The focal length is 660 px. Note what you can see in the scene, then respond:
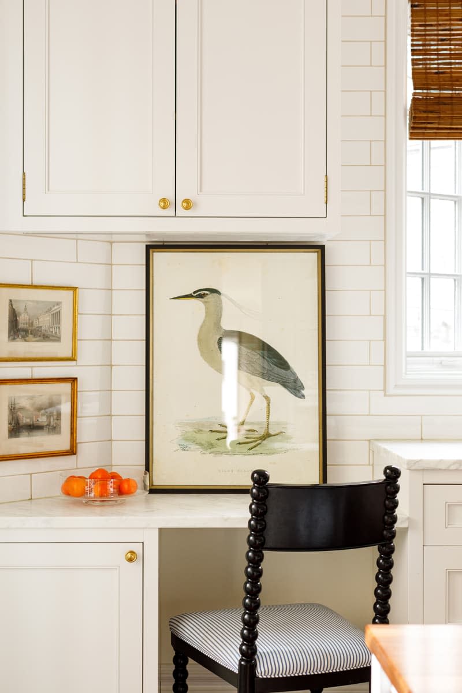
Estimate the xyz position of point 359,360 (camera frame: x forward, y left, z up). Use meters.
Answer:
(2.46, -0.48, -0.05)

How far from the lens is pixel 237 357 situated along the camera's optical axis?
7.79ft

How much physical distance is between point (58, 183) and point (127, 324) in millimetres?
586

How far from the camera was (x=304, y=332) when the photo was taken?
2385mm

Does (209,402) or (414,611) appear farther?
(209,402)

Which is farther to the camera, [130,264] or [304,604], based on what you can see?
[130,264]

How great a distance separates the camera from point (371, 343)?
8.07ft

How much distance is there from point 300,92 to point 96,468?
4.72 ft

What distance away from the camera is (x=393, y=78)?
2.45 metres

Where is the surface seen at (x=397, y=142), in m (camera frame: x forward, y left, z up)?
(2.46, -0.62, 0.76)

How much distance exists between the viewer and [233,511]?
2.04 meters

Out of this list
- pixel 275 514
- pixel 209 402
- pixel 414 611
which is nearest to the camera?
pixel 275 514

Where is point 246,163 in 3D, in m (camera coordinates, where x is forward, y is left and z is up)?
(2.04, -0.05, 0.56)

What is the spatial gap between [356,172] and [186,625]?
5.43 feet

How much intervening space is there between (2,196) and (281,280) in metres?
0.98

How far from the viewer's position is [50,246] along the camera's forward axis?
225cm

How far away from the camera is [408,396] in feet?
8.13

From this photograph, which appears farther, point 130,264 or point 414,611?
point 130,264

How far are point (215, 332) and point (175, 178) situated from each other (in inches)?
23.2

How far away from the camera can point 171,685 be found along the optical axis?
243cm

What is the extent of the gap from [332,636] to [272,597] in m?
0.71

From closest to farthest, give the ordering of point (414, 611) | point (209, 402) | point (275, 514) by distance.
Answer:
point (275, 514)
point (414, 611)
point (209, 402)

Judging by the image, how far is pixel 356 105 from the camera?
245 centimetres
